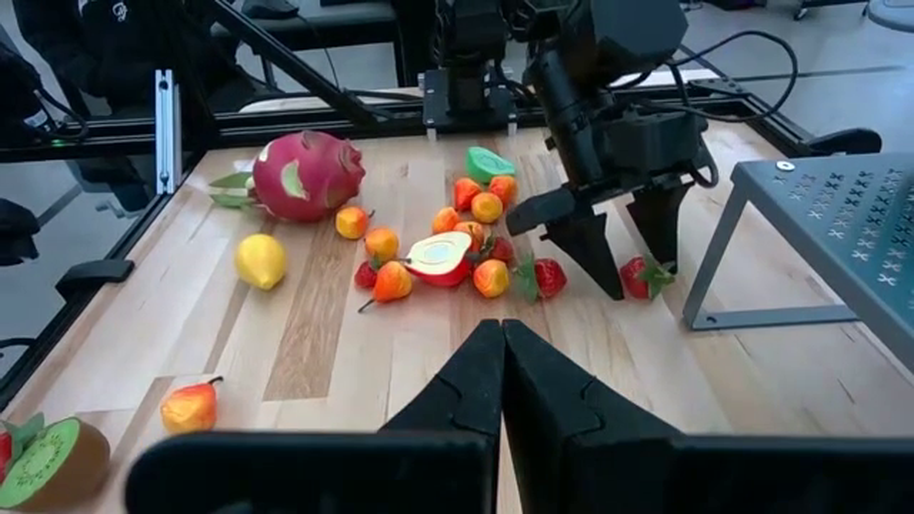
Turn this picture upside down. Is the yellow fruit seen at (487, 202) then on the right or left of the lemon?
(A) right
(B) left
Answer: (B) left
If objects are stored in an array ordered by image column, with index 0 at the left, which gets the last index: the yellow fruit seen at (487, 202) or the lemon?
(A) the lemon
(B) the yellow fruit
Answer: (B) the yellow fruit
